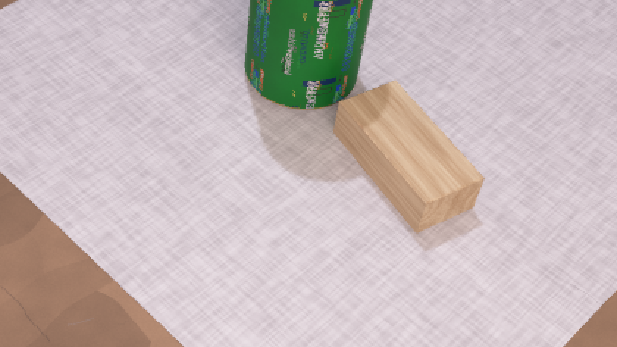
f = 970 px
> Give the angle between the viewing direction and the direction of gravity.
41°
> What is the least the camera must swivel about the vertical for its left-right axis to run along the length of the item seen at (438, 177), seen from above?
58°
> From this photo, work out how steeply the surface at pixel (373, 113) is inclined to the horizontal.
0°
